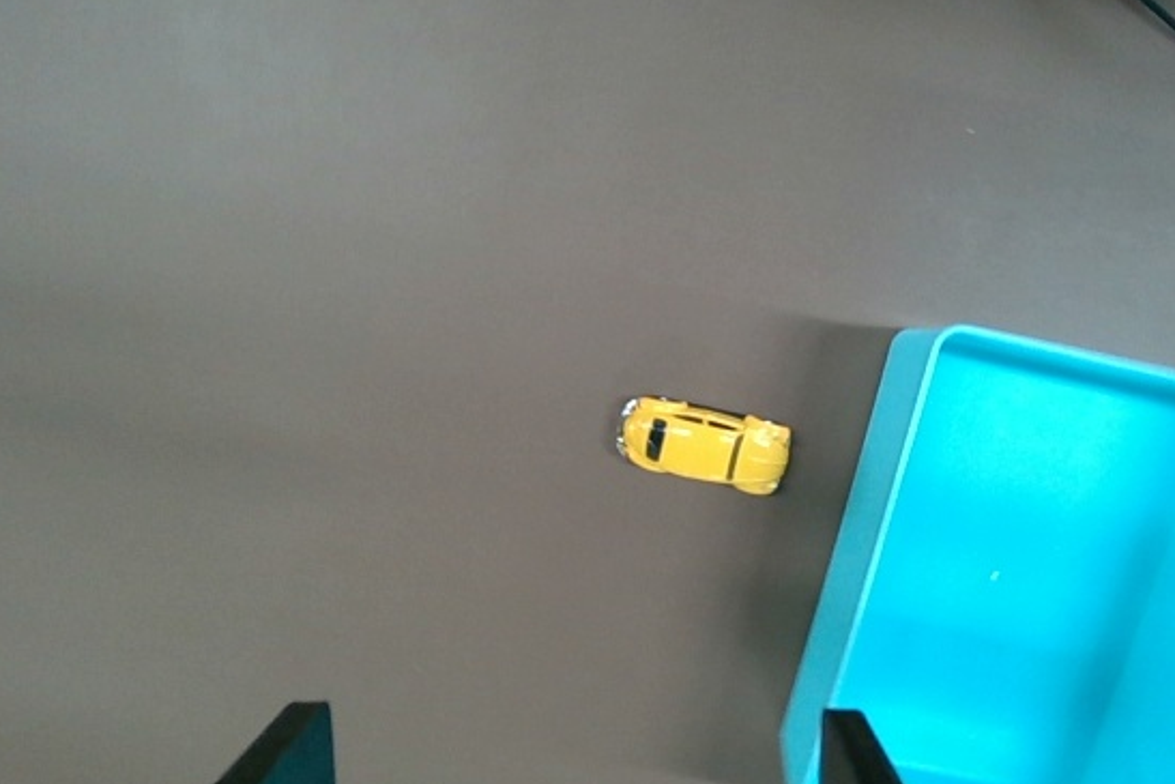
For someone behind the camera facing the same way, is the turquoise bin @ (1075, 559) on their left-hand side?
A) no
B) yes
Answer:
A)
Stitching this image onto the left end of a panorama, would the turquoise bin @ (1075, 559) sit nearer the stitch line than the far edge?
A) no
B) yes
Answer:
B)
